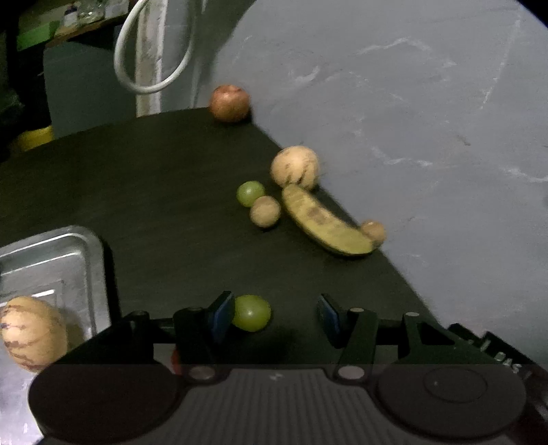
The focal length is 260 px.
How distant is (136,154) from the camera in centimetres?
27.2

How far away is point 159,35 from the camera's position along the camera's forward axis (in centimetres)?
40.8

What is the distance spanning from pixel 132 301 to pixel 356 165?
9.74 inches

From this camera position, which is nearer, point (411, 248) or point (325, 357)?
point (325, 357)

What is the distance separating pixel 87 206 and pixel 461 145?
13.72 inches

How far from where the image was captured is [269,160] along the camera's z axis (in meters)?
0.319

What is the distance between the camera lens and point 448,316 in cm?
20.5

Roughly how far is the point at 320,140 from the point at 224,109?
15.3 centimetres

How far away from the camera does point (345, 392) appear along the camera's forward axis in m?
0.049

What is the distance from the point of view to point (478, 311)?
0.575 feet

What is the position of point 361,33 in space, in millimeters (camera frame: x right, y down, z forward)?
(84, -202, 182)

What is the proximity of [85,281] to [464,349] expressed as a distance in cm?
23.5

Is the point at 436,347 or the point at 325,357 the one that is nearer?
the point at 436,347

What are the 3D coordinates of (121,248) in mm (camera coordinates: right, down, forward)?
(-134, 10, 188)

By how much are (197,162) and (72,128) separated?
2.939 ft

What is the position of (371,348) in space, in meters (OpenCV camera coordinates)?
(0.030, 0.036, 0.072)

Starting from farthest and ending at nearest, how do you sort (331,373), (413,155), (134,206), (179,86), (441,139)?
(179,86), (134,206), (413,155), (441,139), (331,373)

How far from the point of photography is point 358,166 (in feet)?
0.835

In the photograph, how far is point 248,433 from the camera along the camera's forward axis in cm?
3.7

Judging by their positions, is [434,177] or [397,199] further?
[397,199]

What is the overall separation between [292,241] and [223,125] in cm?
23.4

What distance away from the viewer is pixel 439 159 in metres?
0.177

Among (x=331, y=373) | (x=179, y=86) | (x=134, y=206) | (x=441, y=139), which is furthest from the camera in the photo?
(x=179, y=86)
